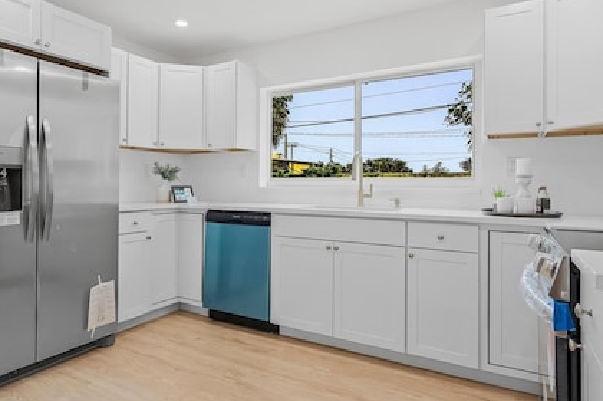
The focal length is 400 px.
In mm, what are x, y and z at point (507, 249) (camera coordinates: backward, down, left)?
(-2347, 265, -1147)

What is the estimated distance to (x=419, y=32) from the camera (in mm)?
3159

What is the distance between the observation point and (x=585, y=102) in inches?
89.2

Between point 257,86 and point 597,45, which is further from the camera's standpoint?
point 257,86

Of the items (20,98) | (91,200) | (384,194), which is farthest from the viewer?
(384,194)

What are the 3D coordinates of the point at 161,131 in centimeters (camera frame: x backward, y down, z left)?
(-367, -65, 131)

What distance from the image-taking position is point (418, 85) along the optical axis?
3356 millimetres

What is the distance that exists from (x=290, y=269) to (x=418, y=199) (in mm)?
1142

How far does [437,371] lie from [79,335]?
89.7 inches

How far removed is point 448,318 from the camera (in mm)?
2530

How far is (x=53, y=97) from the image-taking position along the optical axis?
2.36 m

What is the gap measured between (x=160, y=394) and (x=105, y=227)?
1128 mm

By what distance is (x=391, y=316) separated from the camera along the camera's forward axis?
2.70m

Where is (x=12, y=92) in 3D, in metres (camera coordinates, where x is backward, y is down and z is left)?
(-2.15, -0.60, 1.62)

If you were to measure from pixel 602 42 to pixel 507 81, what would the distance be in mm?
493

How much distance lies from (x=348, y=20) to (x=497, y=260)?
7.29ft

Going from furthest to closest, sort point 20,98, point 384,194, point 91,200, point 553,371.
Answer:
point 384,194 > point 91,200 > point 20,98 > point 553,371

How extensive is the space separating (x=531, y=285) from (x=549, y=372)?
31cm

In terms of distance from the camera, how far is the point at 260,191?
399 centimetres

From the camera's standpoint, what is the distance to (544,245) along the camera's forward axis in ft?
5.08

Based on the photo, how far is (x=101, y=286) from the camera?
2.70 meters

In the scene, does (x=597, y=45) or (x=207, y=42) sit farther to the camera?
(x=207, y=42)

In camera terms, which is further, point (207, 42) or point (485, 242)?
point (207, 42)
